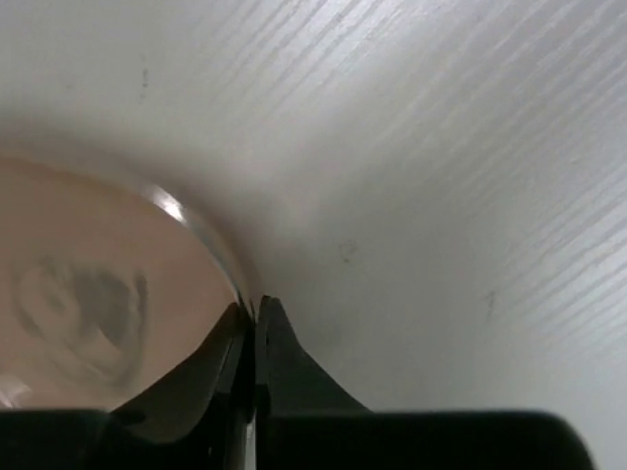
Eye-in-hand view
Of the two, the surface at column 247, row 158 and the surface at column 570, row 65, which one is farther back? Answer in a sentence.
That's the surface at column 247, row 158.
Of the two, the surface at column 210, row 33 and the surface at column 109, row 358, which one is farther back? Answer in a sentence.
That's the surface at column 109, row 358.
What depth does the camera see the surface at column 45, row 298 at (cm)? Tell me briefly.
Looks like 16.5cm.
